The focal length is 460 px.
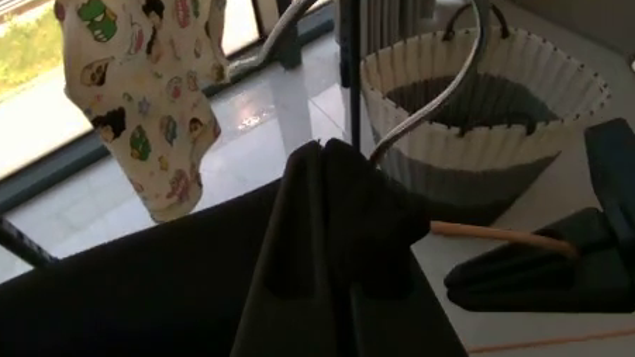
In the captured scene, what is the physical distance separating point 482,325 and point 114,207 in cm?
102.2

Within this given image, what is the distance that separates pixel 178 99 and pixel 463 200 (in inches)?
29.01

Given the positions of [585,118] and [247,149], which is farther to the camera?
[247,149]

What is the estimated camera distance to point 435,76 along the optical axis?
1.20 m

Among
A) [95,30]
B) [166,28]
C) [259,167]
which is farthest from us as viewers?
[259,167]

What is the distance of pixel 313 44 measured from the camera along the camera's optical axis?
164.9 cm

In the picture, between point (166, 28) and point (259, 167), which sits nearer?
point (166, 28)

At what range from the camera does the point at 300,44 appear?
5.296 ft

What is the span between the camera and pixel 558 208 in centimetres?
132.1

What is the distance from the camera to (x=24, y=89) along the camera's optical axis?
1.16 meters

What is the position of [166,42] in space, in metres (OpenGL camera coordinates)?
(-0.227, 0.206, -0.675)

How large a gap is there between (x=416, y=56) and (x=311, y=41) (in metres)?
0.61

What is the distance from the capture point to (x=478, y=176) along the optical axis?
1.06 meters

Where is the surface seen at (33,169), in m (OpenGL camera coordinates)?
(-0.812, 0.026, -1.253)

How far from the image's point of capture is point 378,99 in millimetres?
1012

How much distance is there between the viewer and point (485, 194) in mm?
1132

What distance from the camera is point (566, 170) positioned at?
4.552ft

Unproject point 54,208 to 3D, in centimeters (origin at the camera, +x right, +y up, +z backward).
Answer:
(-75.5, -8.7, -126.7)

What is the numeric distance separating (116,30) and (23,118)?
0.88m

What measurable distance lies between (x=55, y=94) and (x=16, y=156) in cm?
21.3

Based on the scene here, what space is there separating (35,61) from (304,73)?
816 millimetres

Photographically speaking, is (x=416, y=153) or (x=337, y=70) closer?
(x=416, y=153)

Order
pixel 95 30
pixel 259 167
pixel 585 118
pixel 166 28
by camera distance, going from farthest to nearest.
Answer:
pixel 259 167
pixel 585 118
pixel 166 28
pixel 95 30
